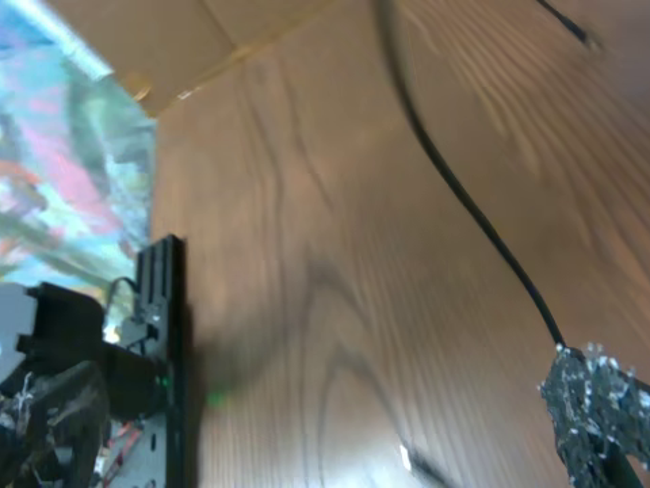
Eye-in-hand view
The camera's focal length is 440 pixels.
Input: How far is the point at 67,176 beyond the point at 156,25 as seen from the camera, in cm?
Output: It's 17.8 cm deeper.
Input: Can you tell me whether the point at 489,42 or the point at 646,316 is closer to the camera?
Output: It looks like the point at 646,316 is nearer.
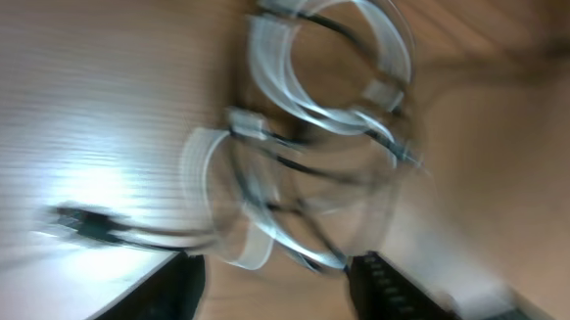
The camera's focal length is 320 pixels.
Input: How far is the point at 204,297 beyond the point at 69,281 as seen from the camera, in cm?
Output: It's 6.9 cm deeper.
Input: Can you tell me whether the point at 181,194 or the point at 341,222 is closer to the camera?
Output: It looks like the point at 181,194 is nearer.
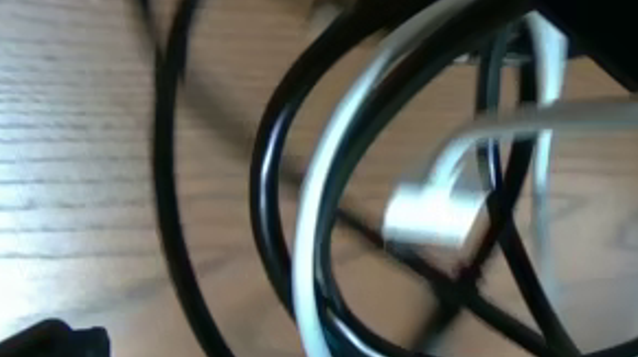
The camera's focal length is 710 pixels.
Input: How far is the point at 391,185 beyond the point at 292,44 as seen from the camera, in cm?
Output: It's 5.8 cm deeper.
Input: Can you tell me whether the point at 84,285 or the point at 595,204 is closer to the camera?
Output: It looks like the point at 84,285 is nearer.
